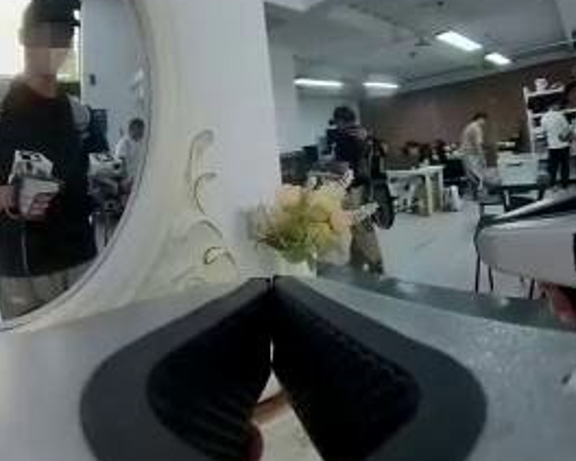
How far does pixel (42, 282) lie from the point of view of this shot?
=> About 1.2 feet.
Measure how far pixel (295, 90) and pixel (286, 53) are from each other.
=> About 1.7 feet.
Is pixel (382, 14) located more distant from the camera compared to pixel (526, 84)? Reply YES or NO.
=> NO.
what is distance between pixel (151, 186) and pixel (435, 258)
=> About 11.5 feet.
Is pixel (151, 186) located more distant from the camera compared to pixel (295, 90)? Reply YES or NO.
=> NO.
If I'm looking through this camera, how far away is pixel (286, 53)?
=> About 12.7 feet.
